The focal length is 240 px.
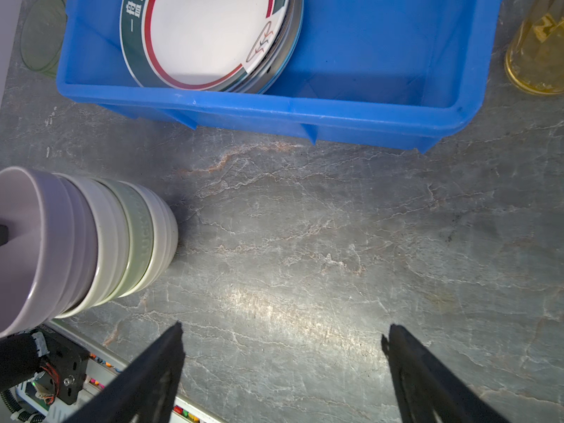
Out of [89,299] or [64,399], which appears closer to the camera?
[89,299]

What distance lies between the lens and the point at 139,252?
0.727 ft

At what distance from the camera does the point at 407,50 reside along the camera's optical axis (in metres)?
0.220

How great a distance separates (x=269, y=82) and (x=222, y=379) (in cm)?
31.2

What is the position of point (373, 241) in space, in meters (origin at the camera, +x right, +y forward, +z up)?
(0.089, 0.230, -0.027)

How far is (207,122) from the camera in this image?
0.889ft

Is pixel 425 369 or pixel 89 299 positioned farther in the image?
pixel 89 299

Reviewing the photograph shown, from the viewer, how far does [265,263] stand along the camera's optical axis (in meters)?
0.265

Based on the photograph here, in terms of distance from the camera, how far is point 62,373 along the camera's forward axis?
351 millimetres

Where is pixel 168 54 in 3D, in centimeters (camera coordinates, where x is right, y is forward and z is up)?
(-12.8, 26.5, 16.6)

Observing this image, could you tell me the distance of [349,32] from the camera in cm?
23.8

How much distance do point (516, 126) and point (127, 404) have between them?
0.297 metres

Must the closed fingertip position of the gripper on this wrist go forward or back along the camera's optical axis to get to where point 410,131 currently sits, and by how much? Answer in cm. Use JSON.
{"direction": "forward", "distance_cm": 4.4}

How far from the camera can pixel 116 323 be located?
1.097 ft

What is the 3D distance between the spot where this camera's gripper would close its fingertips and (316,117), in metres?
0.121

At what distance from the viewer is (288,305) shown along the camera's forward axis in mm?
255

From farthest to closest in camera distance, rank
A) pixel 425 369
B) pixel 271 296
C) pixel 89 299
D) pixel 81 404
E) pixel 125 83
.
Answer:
1. pixel 81 404
2. pixel 125 83
3. pixel 271 296
4. pixel 89 299
5. pixel 425 369

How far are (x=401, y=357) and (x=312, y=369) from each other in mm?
191

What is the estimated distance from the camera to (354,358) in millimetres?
233

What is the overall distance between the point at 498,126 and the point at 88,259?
350 mm

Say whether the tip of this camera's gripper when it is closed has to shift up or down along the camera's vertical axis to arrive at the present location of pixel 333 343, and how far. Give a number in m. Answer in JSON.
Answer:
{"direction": "down", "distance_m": 0.075}

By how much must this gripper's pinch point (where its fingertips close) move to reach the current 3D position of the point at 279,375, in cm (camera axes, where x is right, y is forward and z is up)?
(-0.3, 16.0, -11.5)

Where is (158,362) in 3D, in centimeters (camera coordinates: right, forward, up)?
(-3.9, 7.8, -4.5)

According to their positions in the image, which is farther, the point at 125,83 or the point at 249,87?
the point at 125,83

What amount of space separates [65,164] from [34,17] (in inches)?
11.32

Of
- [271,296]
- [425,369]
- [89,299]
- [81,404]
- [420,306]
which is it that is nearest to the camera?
[425,369]

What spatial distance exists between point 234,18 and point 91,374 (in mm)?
472
